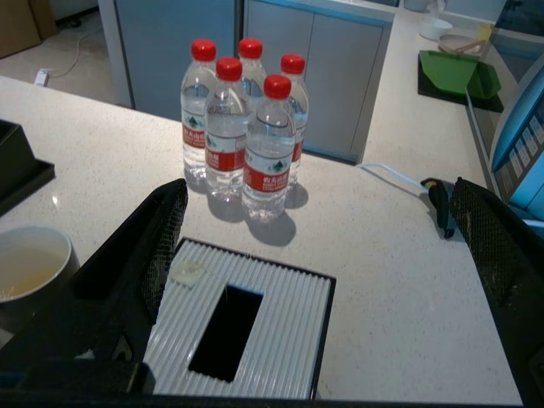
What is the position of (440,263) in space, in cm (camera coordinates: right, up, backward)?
(23.3, -8.3, -49.1)

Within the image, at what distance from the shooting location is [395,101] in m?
0.84

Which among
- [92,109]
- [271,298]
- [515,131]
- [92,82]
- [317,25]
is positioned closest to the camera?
[271,298]

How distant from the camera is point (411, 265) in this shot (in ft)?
1.60

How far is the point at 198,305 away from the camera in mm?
261

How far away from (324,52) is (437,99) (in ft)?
2.53

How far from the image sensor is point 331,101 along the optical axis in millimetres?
1644

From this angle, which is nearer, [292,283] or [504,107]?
[292,283]

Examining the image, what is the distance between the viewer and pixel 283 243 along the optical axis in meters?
0.50

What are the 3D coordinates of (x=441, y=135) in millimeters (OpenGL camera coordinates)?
(353, 144, -743)

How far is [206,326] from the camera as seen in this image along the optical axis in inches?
9.88

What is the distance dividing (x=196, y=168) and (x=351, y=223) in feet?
0.83

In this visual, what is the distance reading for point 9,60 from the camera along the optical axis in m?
2.38

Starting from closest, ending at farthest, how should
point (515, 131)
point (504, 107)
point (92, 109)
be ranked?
point (515, 131), point (504, 107), point (92, 109)

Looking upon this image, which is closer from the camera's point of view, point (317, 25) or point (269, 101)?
point (269, 101)

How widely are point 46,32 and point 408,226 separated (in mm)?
2930

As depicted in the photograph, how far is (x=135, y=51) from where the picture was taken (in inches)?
66.86

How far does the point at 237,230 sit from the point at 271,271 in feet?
0.76

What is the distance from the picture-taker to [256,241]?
0.50 m

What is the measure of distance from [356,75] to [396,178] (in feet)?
3.42

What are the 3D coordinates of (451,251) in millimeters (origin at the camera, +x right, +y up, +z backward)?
(258, -69, -510)

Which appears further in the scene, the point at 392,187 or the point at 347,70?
the point at 347,70
